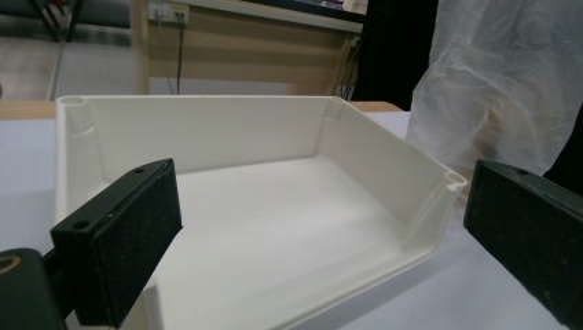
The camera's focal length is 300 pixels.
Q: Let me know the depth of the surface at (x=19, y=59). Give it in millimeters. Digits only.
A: 2045
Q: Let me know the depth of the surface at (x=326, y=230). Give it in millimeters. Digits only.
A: 291
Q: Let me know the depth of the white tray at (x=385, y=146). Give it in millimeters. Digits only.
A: 329
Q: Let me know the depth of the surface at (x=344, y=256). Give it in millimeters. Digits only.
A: 268
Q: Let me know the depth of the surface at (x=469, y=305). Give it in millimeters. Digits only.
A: 249
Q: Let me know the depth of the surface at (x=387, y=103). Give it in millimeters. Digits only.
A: 760
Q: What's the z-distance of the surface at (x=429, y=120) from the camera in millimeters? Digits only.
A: 278
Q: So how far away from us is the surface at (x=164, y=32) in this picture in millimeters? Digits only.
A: 1352
